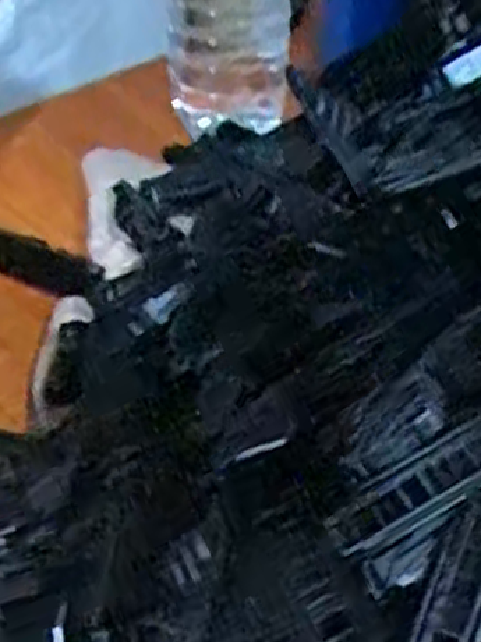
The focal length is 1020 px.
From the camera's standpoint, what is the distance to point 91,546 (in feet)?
1.188

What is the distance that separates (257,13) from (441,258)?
10.29 inches

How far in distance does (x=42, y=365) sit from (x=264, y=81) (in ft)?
0.791

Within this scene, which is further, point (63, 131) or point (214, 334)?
point (63, 131)

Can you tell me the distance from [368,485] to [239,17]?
0.328m

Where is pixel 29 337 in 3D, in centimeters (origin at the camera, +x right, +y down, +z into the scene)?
(-9.2, 0.7, 45.5)

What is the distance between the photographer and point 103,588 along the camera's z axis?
34.6 centimetres

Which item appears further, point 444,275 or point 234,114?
point 234,114

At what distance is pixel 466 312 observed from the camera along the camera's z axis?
0.334 meters

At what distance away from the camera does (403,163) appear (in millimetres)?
377

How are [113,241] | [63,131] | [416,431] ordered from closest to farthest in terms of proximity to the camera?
[416,431]
[113,241]
[63,131]

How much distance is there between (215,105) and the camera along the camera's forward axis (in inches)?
23.31

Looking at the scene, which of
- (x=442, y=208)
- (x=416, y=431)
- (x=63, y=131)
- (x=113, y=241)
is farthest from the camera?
(x=63, y=131)

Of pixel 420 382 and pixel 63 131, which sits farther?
pixel 63 131

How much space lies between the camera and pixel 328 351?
13.65 inches

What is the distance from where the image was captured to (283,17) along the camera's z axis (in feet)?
1.859

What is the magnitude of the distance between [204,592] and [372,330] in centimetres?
10.2

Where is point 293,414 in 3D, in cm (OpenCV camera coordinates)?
(1.8, 3.1, 34.3)

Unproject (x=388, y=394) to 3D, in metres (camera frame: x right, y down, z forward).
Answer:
(0.048, 0.024, 0.328)

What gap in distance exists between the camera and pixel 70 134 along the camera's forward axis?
1.967ft

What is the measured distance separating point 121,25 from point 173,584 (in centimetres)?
67.0

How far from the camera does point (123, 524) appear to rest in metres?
0.360

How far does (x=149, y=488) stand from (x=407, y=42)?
0.202 meters
